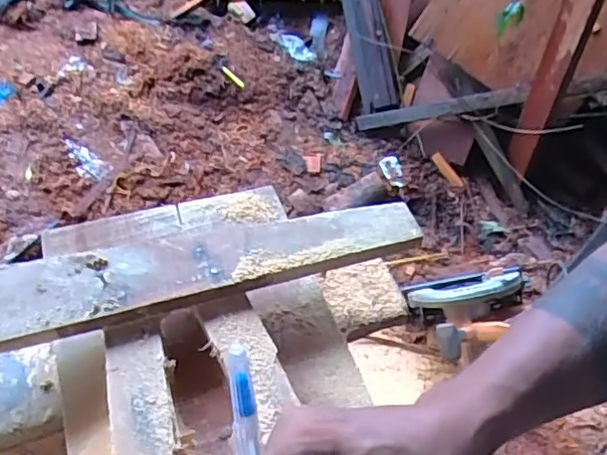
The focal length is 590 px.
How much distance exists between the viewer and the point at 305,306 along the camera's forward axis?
0.51 m

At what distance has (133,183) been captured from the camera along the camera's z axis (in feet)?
5.42

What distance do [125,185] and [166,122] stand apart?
25.4 centimetres

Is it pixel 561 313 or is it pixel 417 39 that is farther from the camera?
pixel 417 39

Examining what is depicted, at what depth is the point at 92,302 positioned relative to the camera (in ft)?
1.45

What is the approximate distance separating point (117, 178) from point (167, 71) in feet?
1.31

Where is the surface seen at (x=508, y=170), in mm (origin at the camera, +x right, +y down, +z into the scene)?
(606, -167, 1755)

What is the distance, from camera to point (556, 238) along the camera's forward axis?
5.280ft

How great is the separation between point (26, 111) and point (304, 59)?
87.0cm

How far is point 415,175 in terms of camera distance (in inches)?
67.54

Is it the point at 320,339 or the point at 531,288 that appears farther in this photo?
the point at 531,288

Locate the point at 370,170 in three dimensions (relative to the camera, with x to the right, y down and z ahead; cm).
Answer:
(19.1, -16.1, 169.7)

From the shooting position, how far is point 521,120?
1577 millimetres

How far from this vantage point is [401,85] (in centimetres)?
178.6

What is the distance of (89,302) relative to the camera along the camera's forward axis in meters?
0.44

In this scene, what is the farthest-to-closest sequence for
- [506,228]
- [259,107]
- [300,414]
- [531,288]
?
[259,107] > [506,228] > [531,288] > [300,414]

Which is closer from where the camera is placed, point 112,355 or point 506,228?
point 112,355

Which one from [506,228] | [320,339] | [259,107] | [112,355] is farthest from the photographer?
[259,107]

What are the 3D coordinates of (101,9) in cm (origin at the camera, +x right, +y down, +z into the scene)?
(-71.1, -76.3, 212.2)

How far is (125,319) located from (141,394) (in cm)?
6.2

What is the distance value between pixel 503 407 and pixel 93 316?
0.967 feet

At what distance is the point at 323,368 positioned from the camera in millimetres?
474

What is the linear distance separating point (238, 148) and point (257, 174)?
0.359 feet
